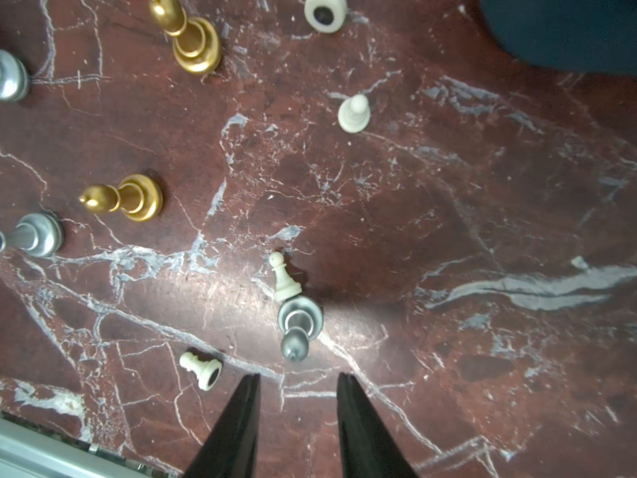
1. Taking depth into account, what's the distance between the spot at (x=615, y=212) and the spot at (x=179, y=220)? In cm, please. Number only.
22.9
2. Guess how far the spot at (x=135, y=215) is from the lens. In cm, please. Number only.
14.1
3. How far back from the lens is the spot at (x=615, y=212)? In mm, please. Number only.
146
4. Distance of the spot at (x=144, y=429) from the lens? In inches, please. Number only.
6.7
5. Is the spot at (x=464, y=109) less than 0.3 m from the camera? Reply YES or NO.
YES
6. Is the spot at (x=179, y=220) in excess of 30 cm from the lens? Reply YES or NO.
NO
